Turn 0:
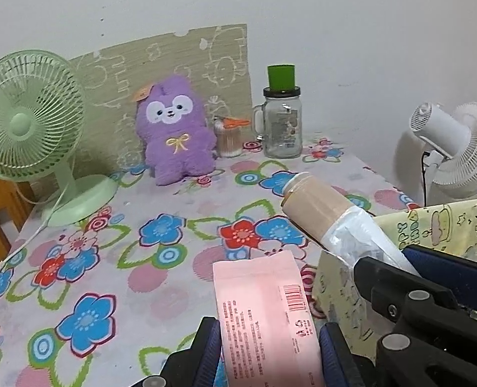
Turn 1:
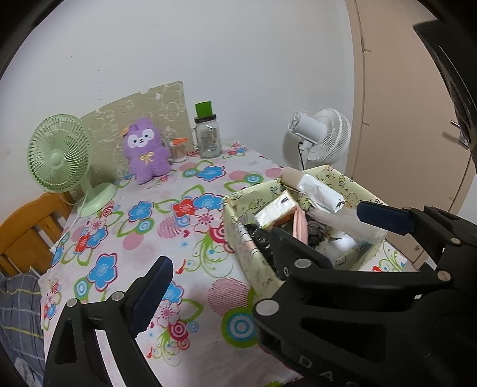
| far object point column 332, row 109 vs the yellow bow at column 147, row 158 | Point column 332, row 109 |
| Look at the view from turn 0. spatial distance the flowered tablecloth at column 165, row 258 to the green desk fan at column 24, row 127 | 11.7 inches |
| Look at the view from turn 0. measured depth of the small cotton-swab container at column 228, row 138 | 24.9 inches |
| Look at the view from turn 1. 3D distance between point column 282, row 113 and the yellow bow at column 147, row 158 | 24.8 inches |
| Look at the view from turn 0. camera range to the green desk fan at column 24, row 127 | 14.8 inches |
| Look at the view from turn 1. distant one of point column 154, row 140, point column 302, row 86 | Point column 302, row 86 |
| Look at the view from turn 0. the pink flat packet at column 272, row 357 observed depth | 4.1 inches |
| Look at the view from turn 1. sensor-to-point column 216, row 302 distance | 8.9 inches |
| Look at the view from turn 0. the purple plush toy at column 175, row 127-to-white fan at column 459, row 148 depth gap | 3.5 inches |
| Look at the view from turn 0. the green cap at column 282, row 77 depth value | 21.7 inches |
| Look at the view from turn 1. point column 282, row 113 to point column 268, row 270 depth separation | 24.4 inches |
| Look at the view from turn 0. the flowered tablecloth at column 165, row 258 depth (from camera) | 15.3 inches |
